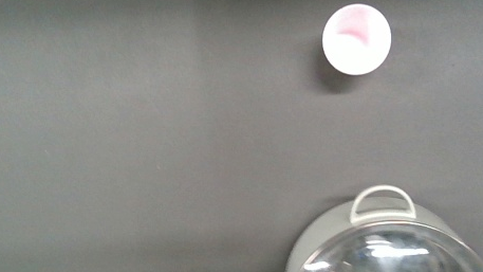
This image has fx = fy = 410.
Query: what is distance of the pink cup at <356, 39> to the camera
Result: About 53.2 cm.
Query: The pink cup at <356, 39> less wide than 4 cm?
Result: Nope.
